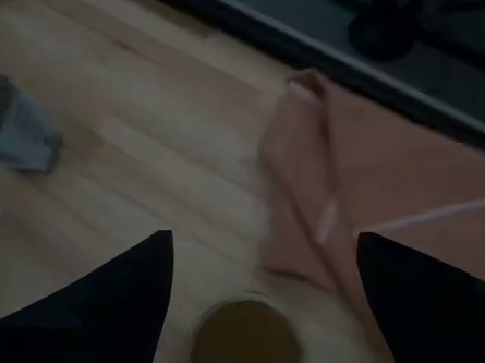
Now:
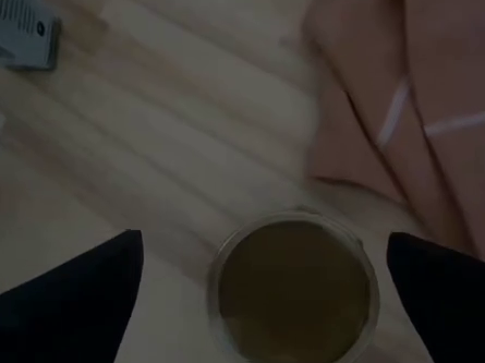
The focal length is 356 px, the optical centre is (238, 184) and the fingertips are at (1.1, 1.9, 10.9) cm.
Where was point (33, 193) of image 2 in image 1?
[14, 279]
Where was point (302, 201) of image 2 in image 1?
[255, 287]
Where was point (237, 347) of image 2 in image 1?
out of view
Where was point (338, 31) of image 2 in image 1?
[283, 153]
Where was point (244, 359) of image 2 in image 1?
out of view
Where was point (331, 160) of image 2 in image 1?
[280, 255]
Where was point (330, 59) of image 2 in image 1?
[279, 175]
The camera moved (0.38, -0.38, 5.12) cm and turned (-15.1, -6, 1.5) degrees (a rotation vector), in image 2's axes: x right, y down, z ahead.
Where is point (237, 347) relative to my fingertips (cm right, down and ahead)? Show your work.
In image 1: out of view, so can't triangulate
Estimated depth: about 12.1 cm
Right of the camera = (x - centre x) * depth / focal length = (237 - 238) * 12.1 / 356 = 0.0 cm
Down from the camera = (y - centre y) * depth / focal length = (347 - 184) * 12.1 / 356 = 5.5 cm
From the fingertips = (right, down, depth) - fingertips = (0.0, 5.5, 12.1) - (1.1, 1.9, 10.9) = (-1.1, 3.6, 1.2) cm
Between the fingers? no
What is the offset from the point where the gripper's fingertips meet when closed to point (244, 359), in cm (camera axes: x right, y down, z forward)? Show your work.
In image 1: out of view, so can't triangulate
Estimated depth: about 12.0 cm
Right of the camera = (x - centre x) * depth / focal length = (244 - 238) * 12.0 / 356 = 0.2 cm
Down from the camera = (y - centre y) * depth / focal length = (359 - 184) * 12.0 / 356 = 5.9 cm
From the fingertips = (right, down, depth) - fingertips = (0.2, 5.9, 12.0) - (1.1, 1.9, 10.9) = (-0.9, 4.0, 1.1) cm
Between the fingers? no
